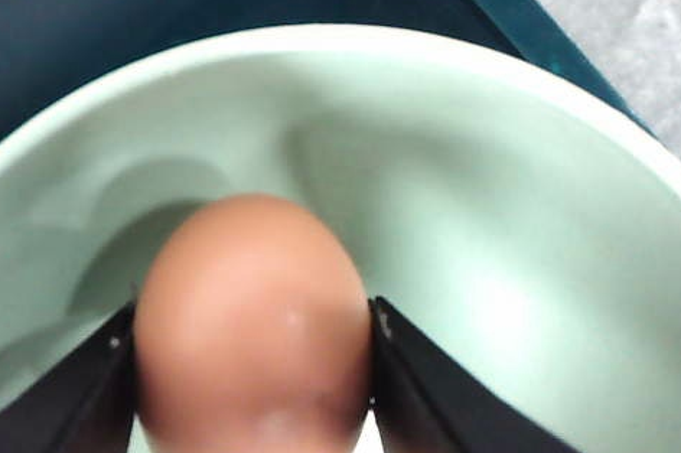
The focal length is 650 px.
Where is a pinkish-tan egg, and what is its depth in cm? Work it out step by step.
Location: (253, 345)
Endpoints: (136, 353), (370, 353)
Apparent size = 370 − 136 = 234 px
Real size ≈ 3.7 cm
Distance from the camera = focal length × real size ÷ apparent size = 650 × 3.7 ÷ 234 = 10.3 cm
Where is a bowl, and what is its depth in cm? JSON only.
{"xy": [472, 195], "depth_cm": 12.1}
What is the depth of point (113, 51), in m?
0.142
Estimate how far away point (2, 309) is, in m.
0.109
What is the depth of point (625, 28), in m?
0.145
